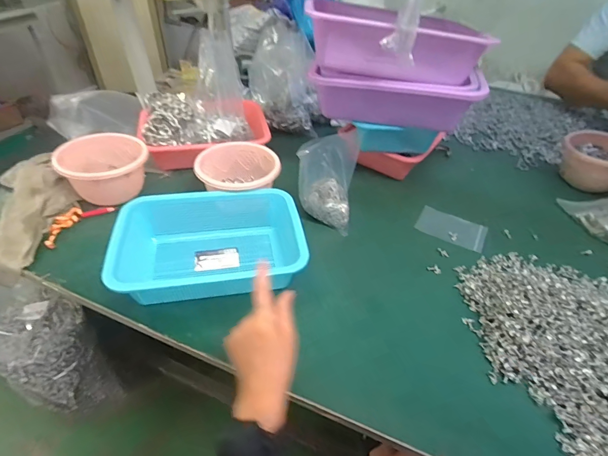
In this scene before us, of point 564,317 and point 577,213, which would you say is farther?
point 577,213

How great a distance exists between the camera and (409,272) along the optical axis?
57.6cm

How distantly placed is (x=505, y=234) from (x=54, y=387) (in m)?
1.051

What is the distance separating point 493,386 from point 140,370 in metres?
0.952

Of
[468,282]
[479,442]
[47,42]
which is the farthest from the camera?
[47,42]

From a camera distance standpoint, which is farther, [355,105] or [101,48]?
[101,48]

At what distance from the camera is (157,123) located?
2.303ft

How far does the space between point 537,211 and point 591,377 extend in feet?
1.403

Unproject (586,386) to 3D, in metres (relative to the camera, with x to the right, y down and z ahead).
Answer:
(0.336, 0.188, 0.415)

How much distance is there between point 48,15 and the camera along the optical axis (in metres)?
2.091

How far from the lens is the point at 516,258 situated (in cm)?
60.3

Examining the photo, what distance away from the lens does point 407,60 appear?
49.6 cm

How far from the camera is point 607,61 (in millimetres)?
1076

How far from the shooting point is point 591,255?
0.631 m

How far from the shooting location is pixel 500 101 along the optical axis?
3.592ft

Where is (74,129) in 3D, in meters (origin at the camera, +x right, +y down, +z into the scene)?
(-0.472, -0.203, 0.719)

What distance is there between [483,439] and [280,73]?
2.540 ft

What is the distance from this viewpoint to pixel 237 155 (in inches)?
26.77

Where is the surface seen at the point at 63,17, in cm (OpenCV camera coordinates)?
(-146.2, -127.5, 212.2)

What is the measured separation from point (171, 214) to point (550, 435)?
1.921ft

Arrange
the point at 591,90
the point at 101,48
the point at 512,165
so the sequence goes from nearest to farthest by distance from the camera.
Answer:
the point at 512,165
the point at 591,90
the point at 101,48

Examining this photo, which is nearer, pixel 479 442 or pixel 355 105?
pixel 479 442

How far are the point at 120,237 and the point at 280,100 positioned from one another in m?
0.519
